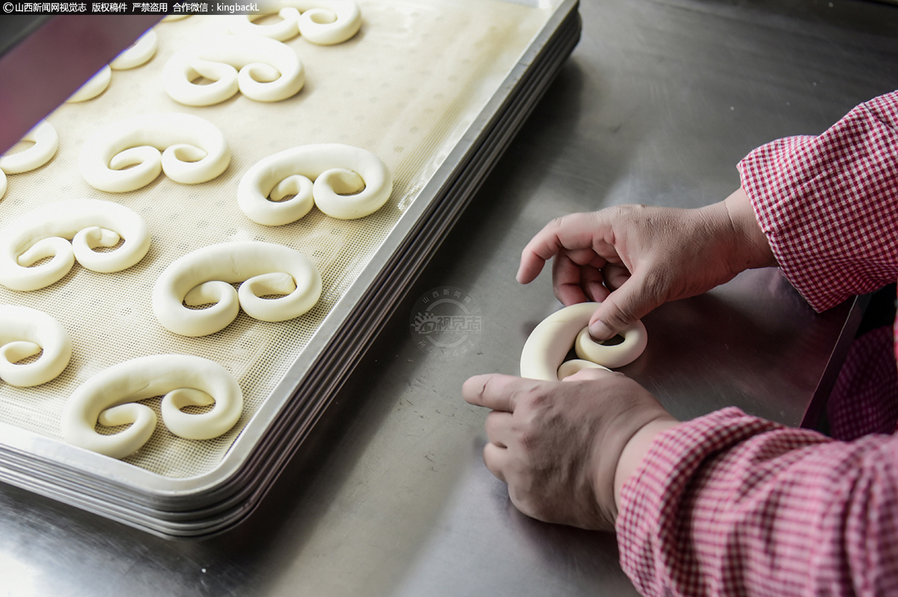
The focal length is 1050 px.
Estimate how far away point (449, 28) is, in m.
0.971
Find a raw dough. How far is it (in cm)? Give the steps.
Position in the image: (152, 383)
Opposite edges: (62, 419), (238, 387)
Apparent span = sqrt((238 - 62)^2 + (419 - 387)^2) = 179 px
Actual span ≈ 11.5 cm
Depth = focal length * actual span / apparent span = 1050 * 11.5 / 179 = 67.5 cm
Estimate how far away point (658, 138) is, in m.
0.877
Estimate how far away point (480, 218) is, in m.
0.805
